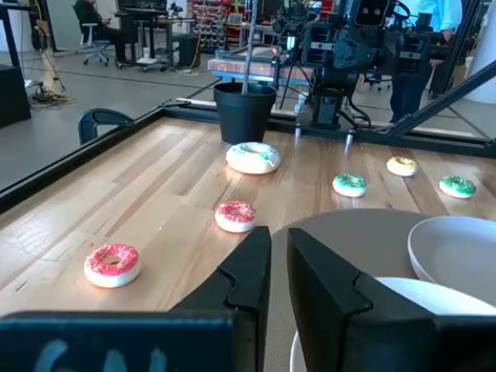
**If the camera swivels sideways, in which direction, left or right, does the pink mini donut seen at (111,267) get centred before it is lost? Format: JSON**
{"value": "left"}

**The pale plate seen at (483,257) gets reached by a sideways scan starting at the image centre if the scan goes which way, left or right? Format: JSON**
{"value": "right"}

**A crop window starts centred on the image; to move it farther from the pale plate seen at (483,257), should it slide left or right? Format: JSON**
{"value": "left"}

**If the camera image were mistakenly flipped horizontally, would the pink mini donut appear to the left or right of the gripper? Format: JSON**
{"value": "right"}

